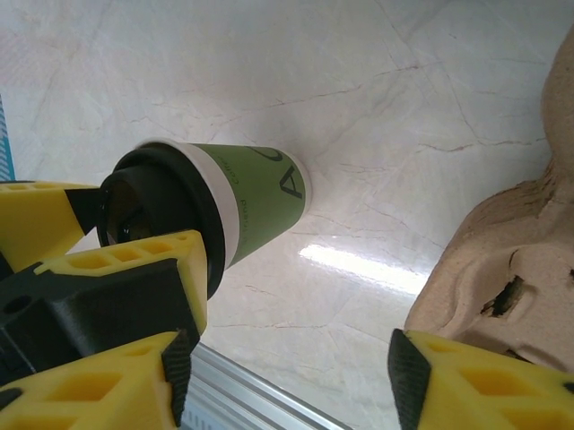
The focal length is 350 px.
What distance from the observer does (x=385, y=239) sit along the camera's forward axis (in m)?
0.239

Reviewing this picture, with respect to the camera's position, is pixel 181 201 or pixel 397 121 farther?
pixel 397 121

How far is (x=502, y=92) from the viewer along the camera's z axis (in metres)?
0.184

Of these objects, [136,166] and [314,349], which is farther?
[314,349]

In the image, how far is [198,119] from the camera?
1.029ft

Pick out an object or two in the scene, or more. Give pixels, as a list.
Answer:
- carrier (502,260)

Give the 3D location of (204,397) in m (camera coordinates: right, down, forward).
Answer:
(-0.091, 0.210, 0.405)

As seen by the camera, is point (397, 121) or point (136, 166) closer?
point (136, 166)

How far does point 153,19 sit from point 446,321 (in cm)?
33.9

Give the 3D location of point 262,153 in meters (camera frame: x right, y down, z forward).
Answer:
(-0.013, -0.040, 0.228)

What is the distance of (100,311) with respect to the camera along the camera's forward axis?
9.7 centimetres

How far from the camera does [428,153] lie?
21.2 cm

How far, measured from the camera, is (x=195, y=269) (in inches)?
5.00

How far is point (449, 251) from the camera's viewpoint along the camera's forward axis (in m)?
0.129

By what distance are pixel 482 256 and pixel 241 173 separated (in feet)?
0.402

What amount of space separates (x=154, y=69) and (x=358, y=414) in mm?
355

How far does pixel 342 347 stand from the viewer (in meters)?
0.279

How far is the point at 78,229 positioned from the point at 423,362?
0.619 feet
